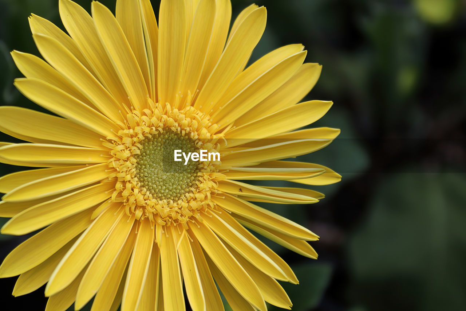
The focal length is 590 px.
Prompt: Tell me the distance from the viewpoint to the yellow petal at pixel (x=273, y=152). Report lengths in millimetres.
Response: 158 mm.

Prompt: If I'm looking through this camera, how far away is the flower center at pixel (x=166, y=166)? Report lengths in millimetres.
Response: Depth: 173 mm.

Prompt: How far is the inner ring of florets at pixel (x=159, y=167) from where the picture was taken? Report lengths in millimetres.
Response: Somewhere near 172 mm.

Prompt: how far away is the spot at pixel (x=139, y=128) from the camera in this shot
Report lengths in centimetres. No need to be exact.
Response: The depth is 16 cm.

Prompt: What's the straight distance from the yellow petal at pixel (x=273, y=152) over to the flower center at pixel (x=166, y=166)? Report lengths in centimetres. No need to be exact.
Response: It's about 3 cm.

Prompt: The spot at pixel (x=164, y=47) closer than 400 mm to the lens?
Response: yes

